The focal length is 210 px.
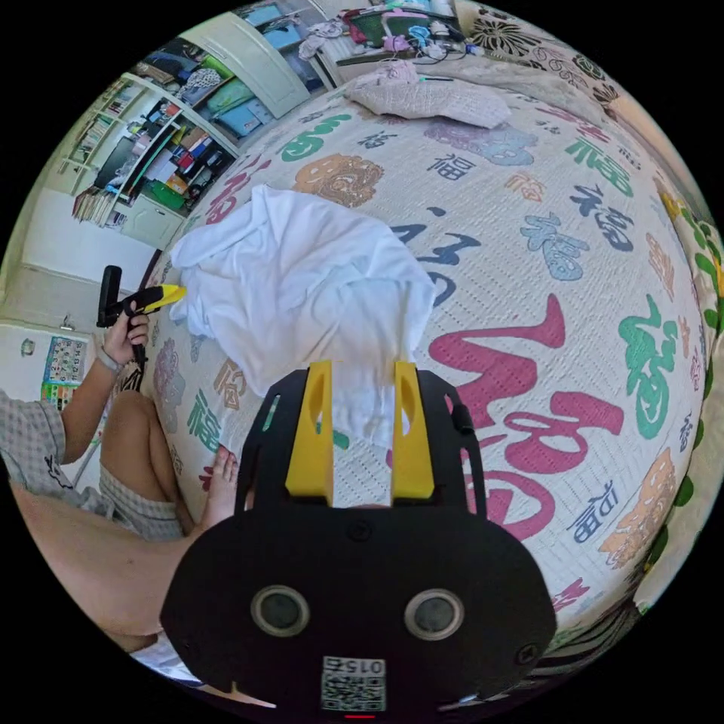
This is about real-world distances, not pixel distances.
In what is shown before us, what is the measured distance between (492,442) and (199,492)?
1.627 feet

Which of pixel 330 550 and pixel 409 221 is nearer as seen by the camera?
pixel 330 550

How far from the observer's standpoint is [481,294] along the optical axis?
158mm

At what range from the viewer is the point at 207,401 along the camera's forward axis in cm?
26.6

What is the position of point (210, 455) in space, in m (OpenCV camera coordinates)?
(-0.255, 0.144, 0.279)

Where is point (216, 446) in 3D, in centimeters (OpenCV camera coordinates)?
(-22.8, 12.2, 26.9)

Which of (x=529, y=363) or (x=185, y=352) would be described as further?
(x=185, y=352)

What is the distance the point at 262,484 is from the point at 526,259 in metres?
0.245

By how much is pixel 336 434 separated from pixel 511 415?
0.153 metres

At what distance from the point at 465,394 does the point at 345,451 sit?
4.58 inches

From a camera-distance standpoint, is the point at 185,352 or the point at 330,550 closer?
the point at 330,550

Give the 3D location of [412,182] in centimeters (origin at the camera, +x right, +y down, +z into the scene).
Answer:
(5.6, -21.7, 18.9)

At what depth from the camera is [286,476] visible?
6.1 cm

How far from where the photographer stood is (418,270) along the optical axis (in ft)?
0.544

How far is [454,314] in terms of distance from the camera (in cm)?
16.5

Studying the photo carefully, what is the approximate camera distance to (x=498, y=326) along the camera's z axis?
0.152m

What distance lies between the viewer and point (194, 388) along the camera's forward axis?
280 millimetres

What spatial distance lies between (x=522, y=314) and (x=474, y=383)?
74mm

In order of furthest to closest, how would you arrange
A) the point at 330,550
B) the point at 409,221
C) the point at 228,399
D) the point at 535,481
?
1. the point at 228,399
2. the point at 409,221
3. the point at 535,481
4. the point at 330,550

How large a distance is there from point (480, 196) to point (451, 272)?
110 millimetres

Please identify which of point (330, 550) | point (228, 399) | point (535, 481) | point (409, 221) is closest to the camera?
point (330, 550)

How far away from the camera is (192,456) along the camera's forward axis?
0.978 feet

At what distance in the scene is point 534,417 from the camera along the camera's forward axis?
0.445ft
